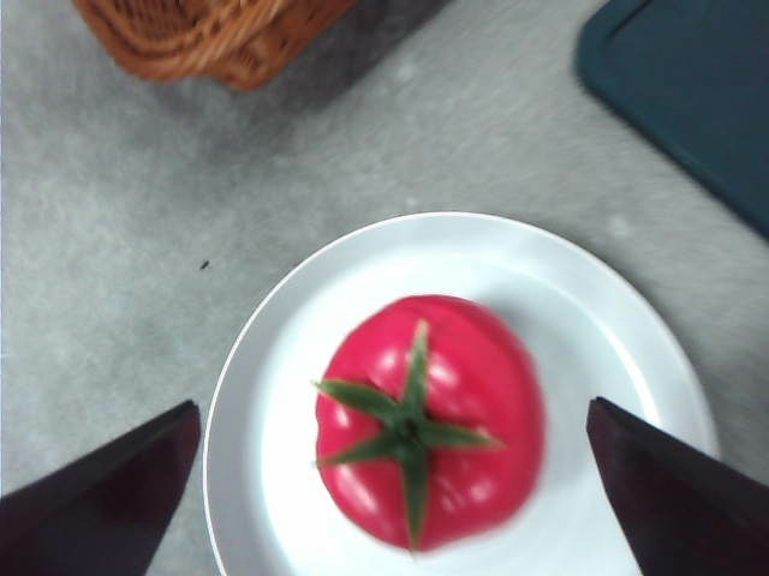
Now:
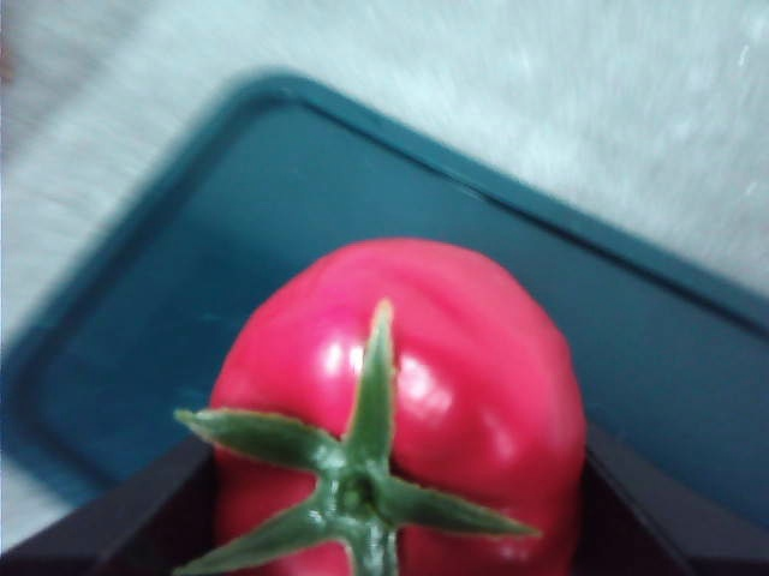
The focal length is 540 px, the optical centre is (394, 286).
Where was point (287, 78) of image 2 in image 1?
out of view
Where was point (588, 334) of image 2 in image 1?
out of view
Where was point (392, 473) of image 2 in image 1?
moved
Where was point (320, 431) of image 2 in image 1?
moved
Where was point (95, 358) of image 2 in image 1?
[659, 33]
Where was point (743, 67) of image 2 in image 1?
out of view
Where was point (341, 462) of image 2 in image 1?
moved
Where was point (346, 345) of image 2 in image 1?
moved
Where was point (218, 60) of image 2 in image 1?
out of view
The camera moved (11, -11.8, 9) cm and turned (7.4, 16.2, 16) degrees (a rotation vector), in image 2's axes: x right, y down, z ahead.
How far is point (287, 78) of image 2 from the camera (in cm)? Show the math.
Match in image 1: out of view, so can't triangulate
Depth by eye: about 20.9 cm
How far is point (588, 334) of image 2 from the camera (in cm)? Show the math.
Match in image 1: out of view, so can't triangulate
Depth by eye: about 17.3 cm
